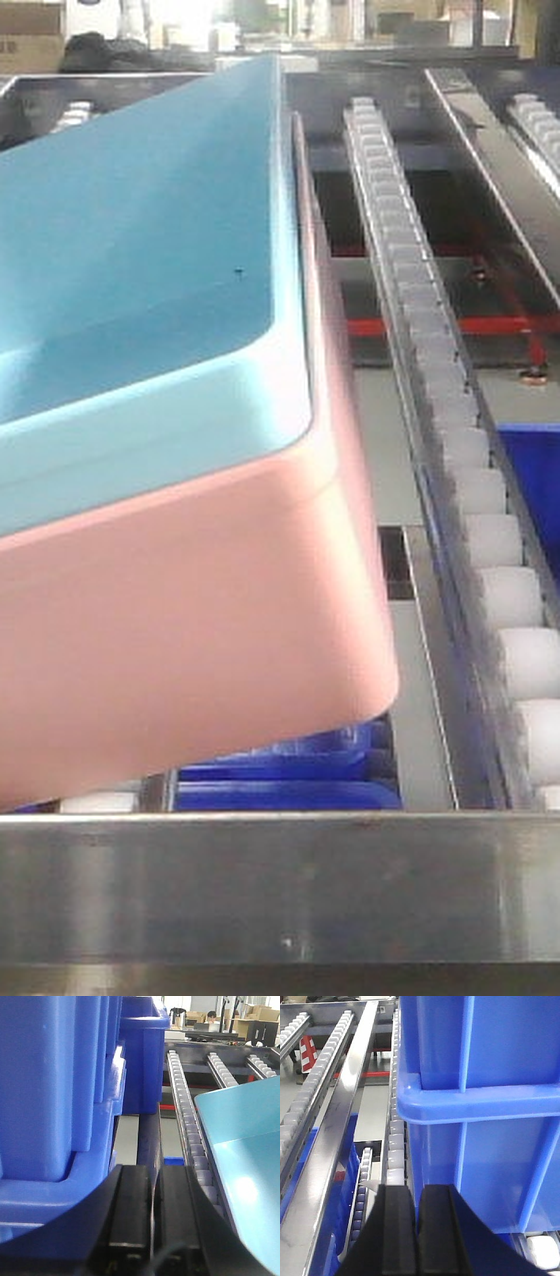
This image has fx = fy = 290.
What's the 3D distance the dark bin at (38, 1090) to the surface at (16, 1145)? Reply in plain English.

37 mm

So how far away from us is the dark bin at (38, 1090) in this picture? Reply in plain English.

It's 154 mm away.

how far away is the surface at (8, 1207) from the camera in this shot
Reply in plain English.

Around 162 mm.

